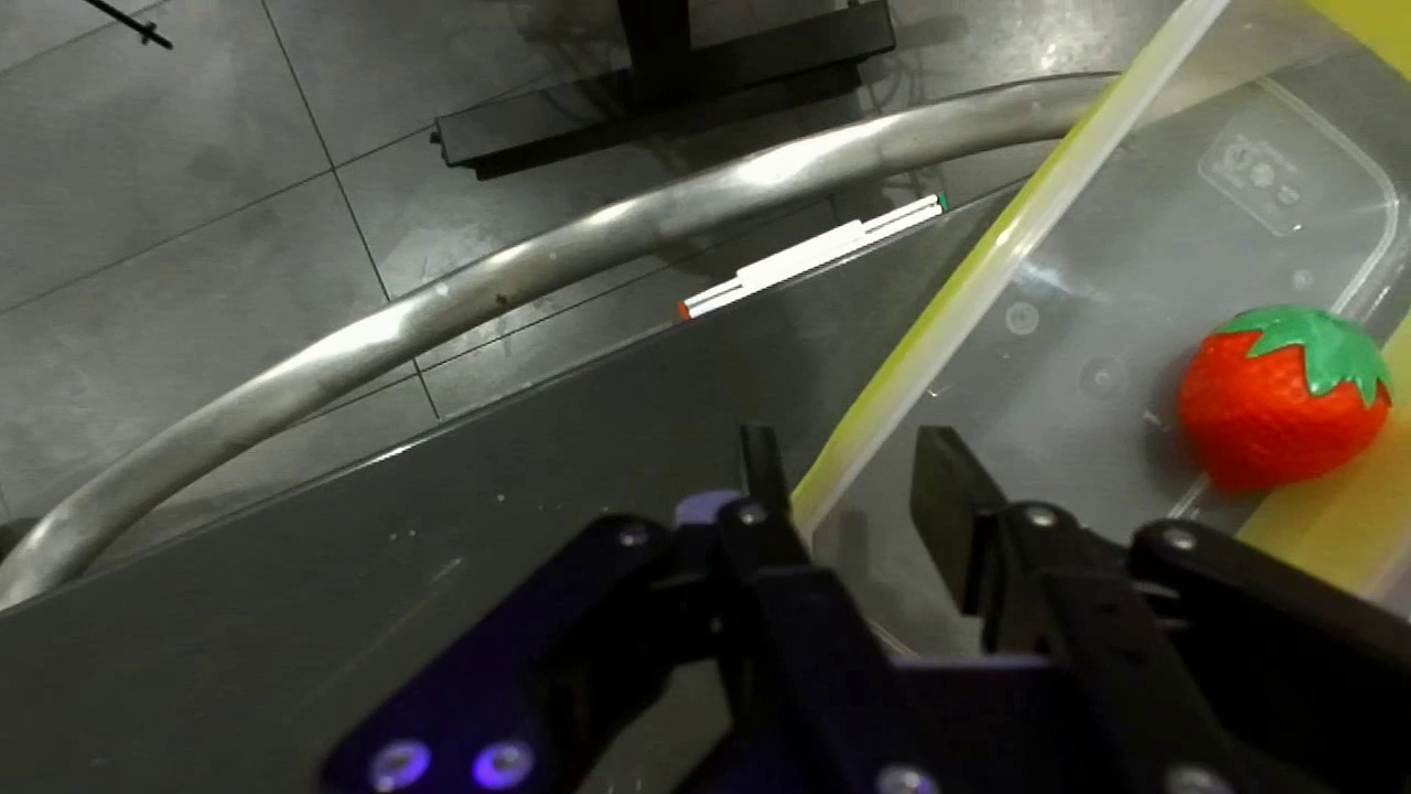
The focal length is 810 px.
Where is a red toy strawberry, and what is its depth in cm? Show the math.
Location: (1280, 415)
Edges: (1261, 308), (1302, 481)
Size in pixels = sqrt((1302 - 1261)^2 + (481 - 308)^2) = 178 px
Physical size ≈ 4.5 cm
Distance = focal length * physical size / size in pixels = 810 * 4.5 / 178 = 20.5 cm
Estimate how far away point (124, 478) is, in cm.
31.4
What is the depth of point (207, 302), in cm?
107.2
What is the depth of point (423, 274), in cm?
104.3
